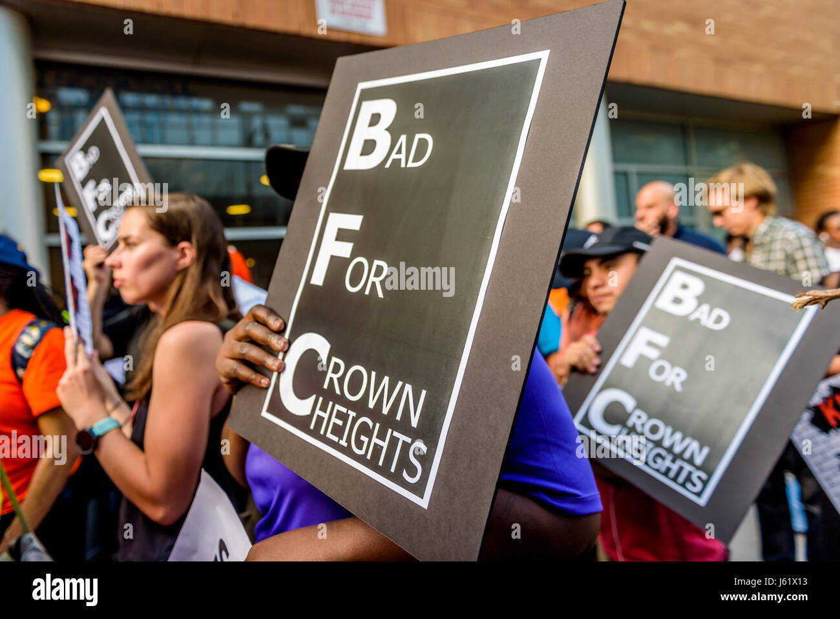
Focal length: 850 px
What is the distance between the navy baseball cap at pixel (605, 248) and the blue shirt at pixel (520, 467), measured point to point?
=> 110.9 cm.
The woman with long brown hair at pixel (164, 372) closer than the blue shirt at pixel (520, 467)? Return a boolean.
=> False
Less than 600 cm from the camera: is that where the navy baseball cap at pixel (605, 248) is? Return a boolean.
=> True
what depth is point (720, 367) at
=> 186.6 cm.
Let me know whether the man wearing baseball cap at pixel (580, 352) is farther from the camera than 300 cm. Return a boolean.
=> False
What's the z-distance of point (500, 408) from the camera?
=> 114.1 cm.
